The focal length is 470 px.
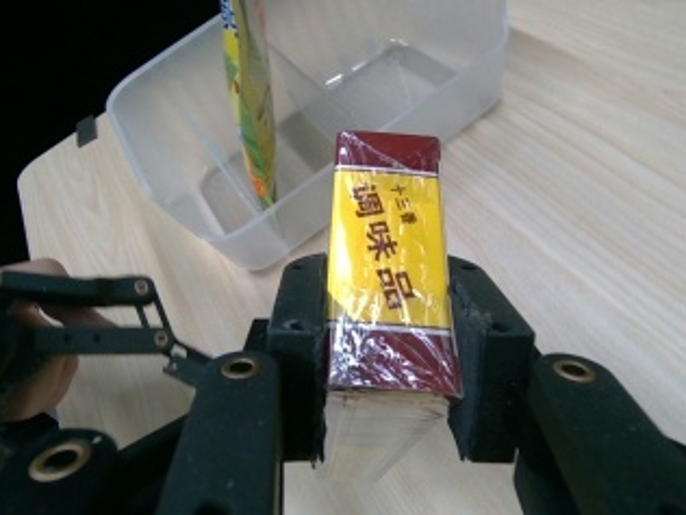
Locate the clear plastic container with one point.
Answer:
[437, 94]

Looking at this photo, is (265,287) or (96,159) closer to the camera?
(265,287)

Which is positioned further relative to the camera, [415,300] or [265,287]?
[265,287]

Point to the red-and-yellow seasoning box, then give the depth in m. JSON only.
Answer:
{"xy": [387, 274], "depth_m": 0.087}

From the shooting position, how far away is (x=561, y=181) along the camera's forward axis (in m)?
0.275

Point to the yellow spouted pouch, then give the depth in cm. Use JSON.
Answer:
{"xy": [248, 94], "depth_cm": 22.5}

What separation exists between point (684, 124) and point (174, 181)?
0.322 m

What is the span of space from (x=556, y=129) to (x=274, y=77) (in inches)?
8.13

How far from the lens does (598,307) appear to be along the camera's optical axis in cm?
23.0

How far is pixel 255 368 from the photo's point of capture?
6.9 cm

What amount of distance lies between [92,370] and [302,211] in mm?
177

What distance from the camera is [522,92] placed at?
323 millimetres

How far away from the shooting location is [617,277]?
0.772 ft

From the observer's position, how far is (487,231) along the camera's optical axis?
27.2cm

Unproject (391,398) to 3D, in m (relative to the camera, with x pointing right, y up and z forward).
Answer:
(0.008, -0.024, 0.079)

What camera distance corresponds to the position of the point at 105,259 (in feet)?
1.193

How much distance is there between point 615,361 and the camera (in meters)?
0.214

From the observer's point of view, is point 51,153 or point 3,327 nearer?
point 3,327

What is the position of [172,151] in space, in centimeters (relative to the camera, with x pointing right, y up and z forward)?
(-12.7, 7.9, 34.9)

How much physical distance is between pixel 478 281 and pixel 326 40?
0.328 meters
